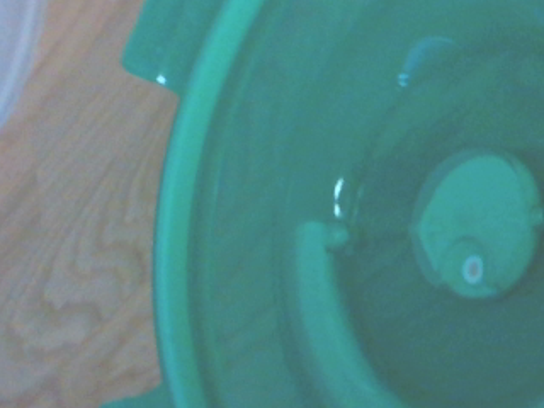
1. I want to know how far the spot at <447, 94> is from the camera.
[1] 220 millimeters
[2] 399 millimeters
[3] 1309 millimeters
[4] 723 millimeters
1
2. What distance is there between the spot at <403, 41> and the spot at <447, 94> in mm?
17 millimeters
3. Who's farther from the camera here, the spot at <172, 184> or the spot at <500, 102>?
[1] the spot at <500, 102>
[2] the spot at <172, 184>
2
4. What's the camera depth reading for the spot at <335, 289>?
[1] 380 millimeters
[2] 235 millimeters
2
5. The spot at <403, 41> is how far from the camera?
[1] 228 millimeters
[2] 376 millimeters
1
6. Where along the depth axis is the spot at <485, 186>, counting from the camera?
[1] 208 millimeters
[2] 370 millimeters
1
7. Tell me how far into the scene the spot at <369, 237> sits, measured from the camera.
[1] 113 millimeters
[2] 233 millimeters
2
